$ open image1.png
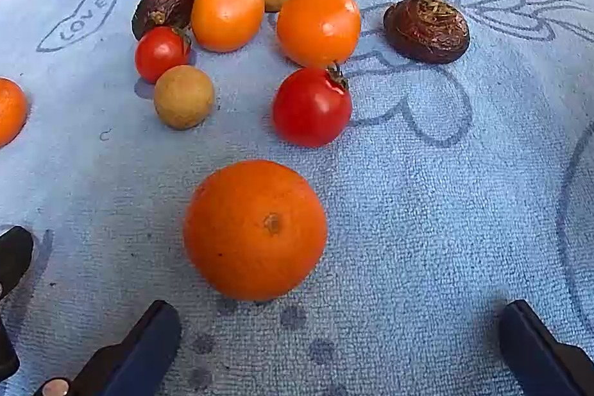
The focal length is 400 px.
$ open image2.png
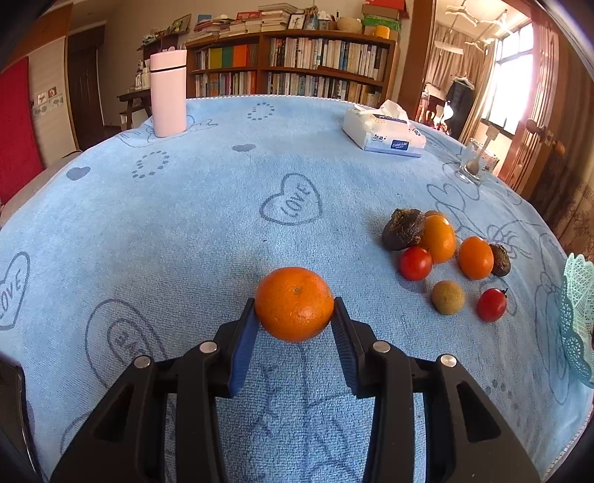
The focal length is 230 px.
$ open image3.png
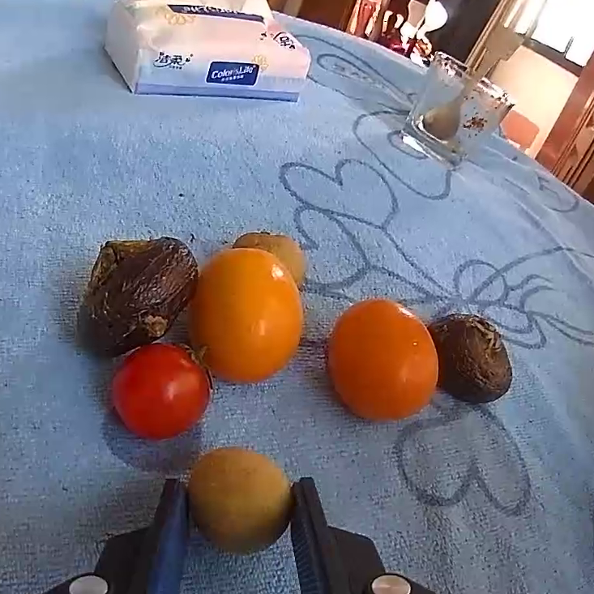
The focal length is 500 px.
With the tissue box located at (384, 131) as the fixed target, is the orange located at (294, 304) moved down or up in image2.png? Up.
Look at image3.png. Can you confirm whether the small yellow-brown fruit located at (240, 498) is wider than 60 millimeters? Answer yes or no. No.
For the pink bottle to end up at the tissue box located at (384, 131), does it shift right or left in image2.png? Right.
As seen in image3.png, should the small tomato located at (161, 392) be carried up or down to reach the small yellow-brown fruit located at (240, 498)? Down.
